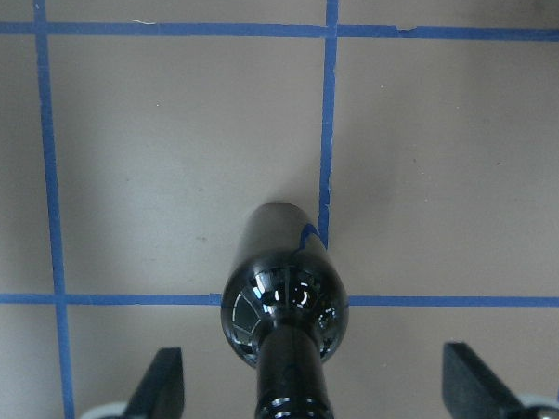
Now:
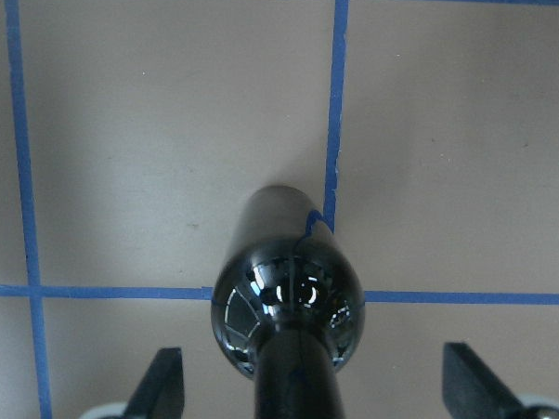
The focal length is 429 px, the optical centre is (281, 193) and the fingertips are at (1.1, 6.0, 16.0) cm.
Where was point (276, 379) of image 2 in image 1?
[274, 366]
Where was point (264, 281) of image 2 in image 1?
[264, 286]
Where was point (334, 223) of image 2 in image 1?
[328, 235]
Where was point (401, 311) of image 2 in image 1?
[390, 314]
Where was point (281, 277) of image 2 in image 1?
[278, 283]
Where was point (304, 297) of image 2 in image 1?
[297, 299]
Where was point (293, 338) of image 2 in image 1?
[288, 333]
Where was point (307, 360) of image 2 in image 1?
[299, 350]
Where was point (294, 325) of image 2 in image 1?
[289, 322]
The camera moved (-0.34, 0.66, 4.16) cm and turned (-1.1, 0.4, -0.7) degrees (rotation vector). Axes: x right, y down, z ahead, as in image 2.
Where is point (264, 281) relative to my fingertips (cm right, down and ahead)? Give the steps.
In image 1: (264, 286)
Lens distortion: small
Corrected for the turn = (264, 286) rotated by (1.1, -0.4, 0.7) degrees = (260, 277)
Shift in x = 260 - 264 = -4 px, too small to triangulate
Estimated depth ~ 18.5 cm
Right of the camera = (x - centre x) * depth / focal length = (264 - 281) * 18.5 / 429 = -0.7 cm
Down from the camera = (y - centre y) * depth / focal length = (281 - 193) * 18.5 / 429 = 3.8 cm
From the fingertips = (right, down, depth) - fingertips = (-0.7, 3.8, 18.5) - (1.1, 6.0, 16.0) = (-1.8, -2.2, 2.5) cm
Between the fingers? no
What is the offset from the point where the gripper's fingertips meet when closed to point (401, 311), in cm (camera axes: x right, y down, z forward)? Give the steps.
In image 1: (390, 314)
Lens distortion: small
Corrected for the turn = (390, 314) rotated by (1.1, -0.4, 0.7) degrees = (385, 306)
Shift in x = 385 - 401 = -16 px
Pixels from centre = 385 - 281 = 104 px
Depth = (focal length * move right - pixels from centre * move ahead) / shift = (429 * (-0.34) - 104 * 4.16) / (-16) = (-145.86 - 432.64) / (-16) = -578.5 / (-16) = 36.2 cm
Right of the camera = (x - centre x) * depth / focal length = (401 - 281) * 36.2 / 429 = 10.1 cm
Down from the camera = (y - centre y) * depth / focal length = (311 - 193) * 36.2 / 429 = 10.0 cm
From the fingertips = (right, down, depth) - fingertips = (10.1, 10.0, 36.2) - (1.1, 6.0, 16.0) = (9.0, 4.0, 20.2) cm
Between the fingers? no
